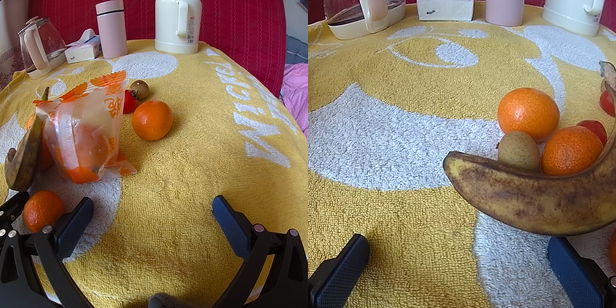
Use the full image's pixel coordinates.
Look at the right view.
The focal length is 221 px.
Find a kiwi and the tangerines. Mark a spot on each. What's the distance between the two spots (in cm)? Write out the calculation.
Kiwi: pixel (518, 151), depth ≈ 11.8 cm
Tangerines: pixel (572, 151), depth ≈ 10.3 cm
Gap in the image plane ≈ 2.5 cm
Depth gap = 11.8 - 10.3 = 1.5 cm
Total distance = √(gap in the image plane² + depth gap²) = √(2.5² + 1.5²) = 2.9 cm
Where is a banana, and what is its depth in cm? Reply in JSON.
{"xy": [552, 194], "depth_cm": 9.0}
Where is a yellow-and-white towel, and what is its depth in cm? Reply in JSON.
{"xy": [394, 141], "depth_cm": 15.1}
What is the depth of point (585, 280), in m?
0.068
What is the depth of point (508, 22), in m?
0.291
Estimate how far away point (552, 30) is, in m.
0.290
